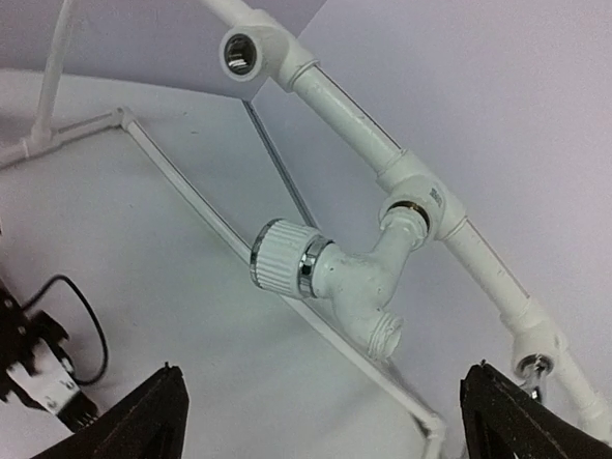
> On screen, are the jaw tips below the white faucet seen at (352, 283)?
Yes
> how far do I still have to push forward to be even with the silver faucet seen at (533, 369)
Approximately 2.9 inches
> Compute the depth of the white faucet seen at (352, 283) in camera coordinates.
Approximately 6.2 inches
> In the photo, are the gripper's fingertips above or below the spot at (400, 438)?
Above
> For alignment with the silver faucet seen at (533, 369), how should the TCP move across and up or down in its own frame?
5.8 inches to the right; 4.2 inches down
